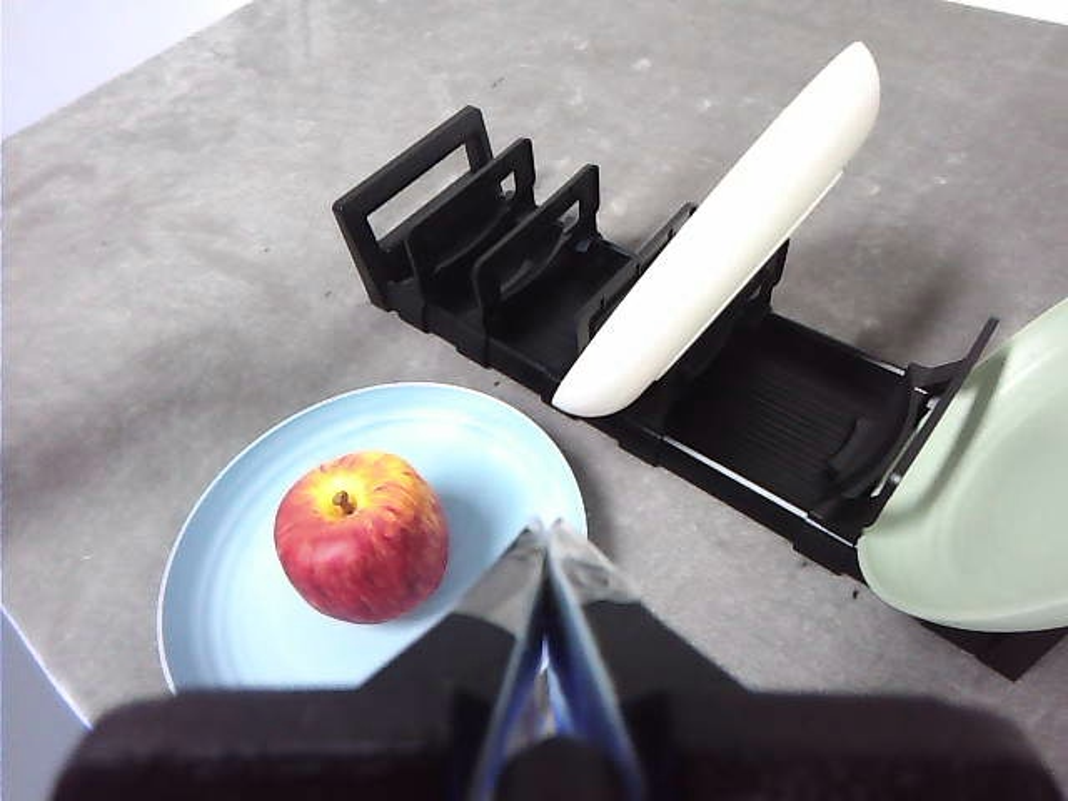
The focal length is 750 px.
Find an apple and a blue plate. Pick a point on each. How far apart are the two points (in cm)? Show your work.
Apple: pixel (361, 529), depth ≈ 30.5 cm
Blue plate: pixel (239, 626), depth ≈ 35.4 cm
Difference across the image ≈ 8.7 cm
Depth difference = 35.4 - 30.5 = 4.9 cm
Straight-line distance = √(difference across the image² + depth difference²) = √(8.7² + 4.9²) = 10.0 cm
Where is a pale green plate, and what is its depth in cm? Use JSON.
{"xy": [965, 549], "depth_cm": 30.3}
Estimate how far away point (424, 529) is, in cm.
32.0
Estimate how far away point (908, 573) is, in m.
0.299
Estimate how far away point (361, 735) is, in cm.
5.4
